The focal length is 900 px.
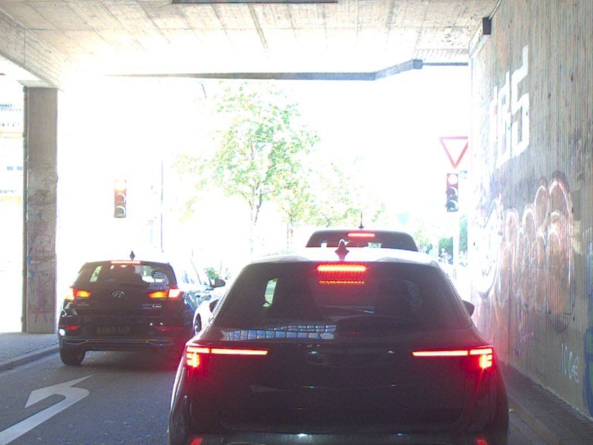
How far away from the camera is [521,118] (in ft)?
36.8

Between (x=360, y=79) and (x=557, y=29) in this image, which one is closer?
(x=557, y=29)

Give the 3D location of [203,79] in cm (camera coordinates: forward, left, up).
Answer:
(1789, 179, 264)

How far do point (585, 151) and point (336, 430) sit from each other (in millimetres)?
4945

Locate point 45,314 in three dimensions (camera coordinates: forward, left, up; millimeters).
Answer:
(15699, 4224, -1495)

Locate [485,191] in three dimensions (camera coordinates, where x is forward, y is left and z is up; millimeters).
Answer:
(14181, -3009, 473)

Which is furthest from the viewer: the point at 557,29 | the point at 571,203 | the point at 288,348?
the point at 557,29

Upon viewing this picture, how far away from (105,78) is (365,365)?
14619mm

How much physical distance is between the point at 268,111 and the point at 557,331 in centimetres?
4694

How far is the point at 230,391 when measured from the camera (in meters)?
4.34

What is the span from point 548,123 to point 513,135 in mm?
2133

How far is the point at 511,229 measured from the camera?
38.8 feet

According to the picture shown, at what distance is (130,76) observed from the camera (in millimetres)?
17841

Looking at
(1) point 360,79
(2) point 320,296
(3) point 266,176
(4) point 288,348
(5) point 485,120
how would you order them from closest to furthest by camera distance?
(4) point 288,348 → (2) point 320,296 → (5) point 485,120 → (1) point 360,79 → (3) point 266,176

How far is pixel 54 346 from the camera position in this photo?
14055 mm

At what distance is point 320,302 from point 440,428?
1268mm

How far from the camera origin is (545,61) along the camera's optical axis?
9802 mm

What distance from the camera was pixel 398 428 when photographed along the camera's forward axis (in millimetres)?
4239

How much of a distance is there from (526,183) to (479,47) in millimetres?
4147

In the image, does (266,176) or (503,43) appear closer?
(503,43)

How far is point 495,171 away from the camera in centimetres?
1308

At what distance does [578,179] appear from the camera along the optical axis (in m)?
8.44

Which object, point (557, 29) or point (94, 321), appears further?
point (94, 321)
